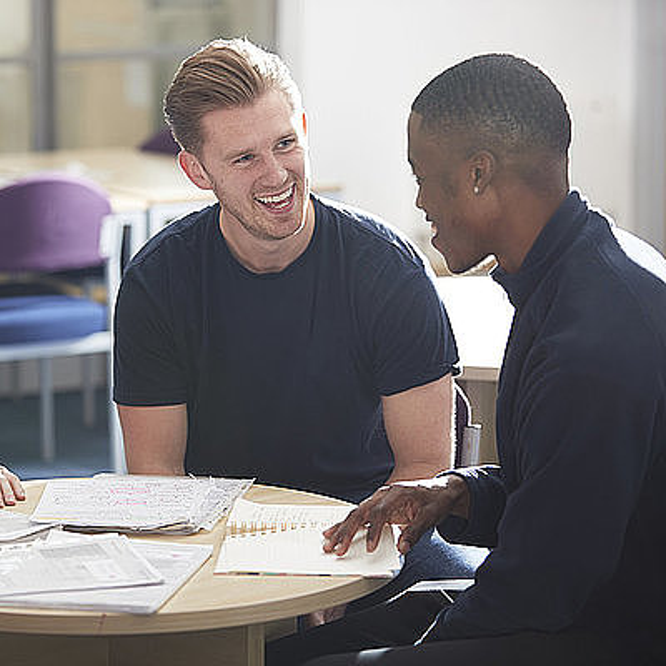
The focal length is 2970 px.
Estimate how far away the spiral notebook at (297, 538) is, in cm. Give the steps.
Edges: (218, 555), (403, 559)
True size ≈ 21.1 cm
Size in the image = sqrt((403 - 218)^2 + (559 - 555)^2) = 185 px
Depth = focal length * true size / size in the image = 2970 * 21.1 / 185 = 338.7 cm
